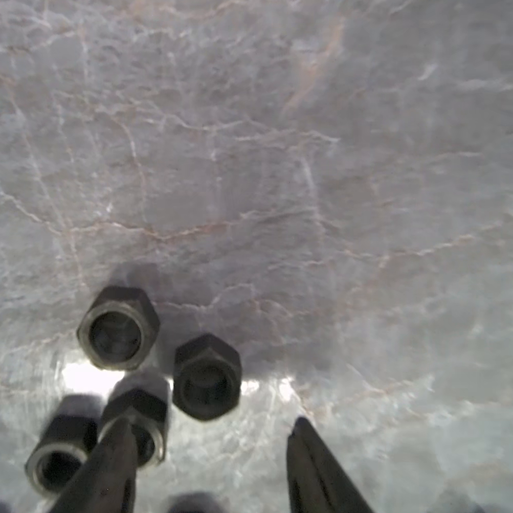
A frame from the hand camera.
distance from fingertips to the neighbour nut @ column 68, row 441: 2 in
